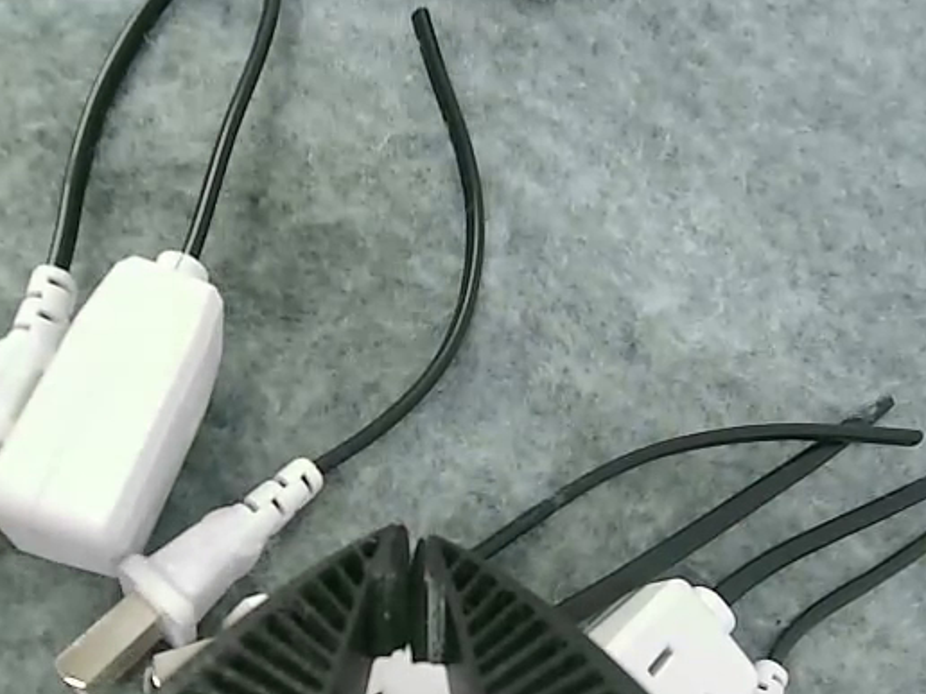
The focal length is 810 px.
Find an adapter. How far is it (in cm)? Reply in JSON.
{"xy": [78, 483], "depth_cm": 12.2}
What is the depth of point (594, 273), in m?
0.194
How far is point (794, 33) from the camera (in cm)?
24.0
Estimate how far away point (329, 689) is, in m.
0.093
